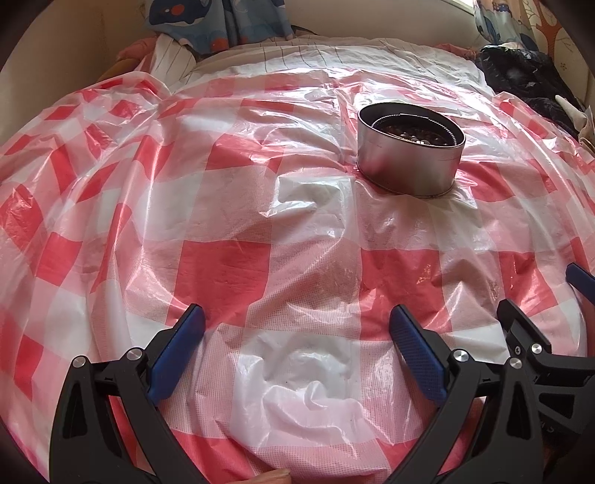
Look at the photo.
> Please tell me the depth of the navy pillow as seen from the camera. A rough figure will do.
I don't see the navy pillow anywhere in the frame.
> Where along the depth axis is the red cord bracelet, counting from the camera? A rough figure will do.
I can't answer that: there isn't a red cord bracelet in the photo.
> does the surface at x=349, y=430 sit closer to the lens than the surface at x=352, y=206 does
yes
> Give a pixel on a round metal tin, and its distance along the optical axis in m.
x=409, y=156, 0.14 metres
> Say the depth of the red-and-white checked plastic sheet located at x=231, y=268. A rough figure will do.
The distance between the lens and the red-and-white checked plastic sheet located at x=231, y=268 is 0.12 metres.
